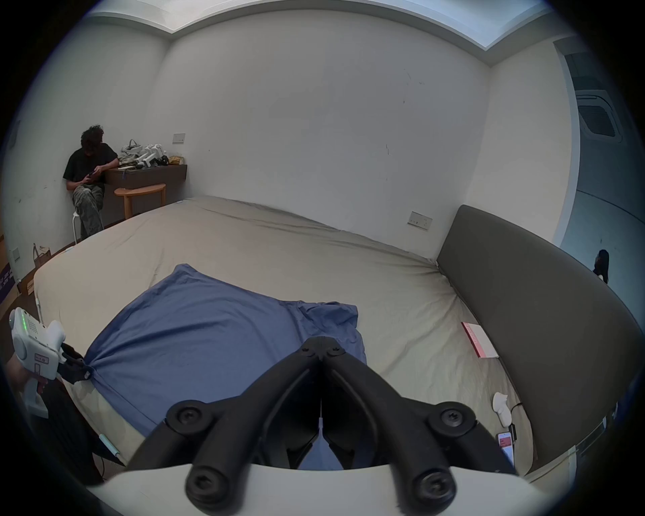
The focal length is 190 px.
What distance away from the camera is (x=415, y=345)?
0.522 m

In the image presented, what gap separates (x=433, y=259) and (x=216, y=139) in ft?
6.469

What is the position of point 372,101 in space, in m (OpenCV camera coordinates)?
(0.332, -1.038, 0.950)

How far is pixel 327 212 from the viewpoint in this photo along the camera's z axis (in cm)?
132.0

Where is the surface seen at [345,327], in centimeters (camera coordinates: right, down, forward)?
(6.5, 19.8, 52.4)

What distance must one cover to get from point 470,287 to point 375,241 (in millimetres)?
724

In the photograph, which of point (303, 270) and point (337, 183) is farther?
point (337, 183)

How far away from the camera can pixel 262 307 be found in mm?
523

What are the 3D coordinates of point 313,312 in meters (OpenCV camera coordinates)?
(-0.025, 0.145, 0.503)

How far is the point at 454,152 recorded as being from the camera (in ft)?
3.233

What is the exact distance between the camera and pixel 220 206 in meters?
1.194

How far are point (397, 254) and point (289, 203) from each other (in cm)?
83.7

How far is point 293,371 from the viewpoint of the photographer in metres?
0.074

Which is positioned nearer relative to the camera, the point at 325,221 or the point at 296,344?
the point at 296,344

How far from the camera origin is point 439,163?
41.09 inches

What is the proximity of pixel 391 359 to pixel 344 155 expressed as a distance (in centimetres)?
118.3

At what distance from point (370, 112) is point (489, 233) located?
103.3 cm

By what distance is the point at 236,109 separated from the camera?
41.94 inches

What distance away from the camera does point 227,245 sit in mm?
774

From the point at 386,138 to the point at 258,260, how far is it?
109.1 cm

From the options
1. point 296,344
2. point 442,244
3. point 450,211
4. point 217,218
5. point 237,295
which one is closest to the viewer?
point 296,344

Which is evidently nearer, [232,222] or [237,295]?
[237,295]

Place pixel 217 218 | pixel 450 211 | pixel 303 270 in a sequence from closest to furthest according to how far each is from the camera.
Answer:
1. pixel 303 270
2. pixel 217 218
3. pixel 450 211
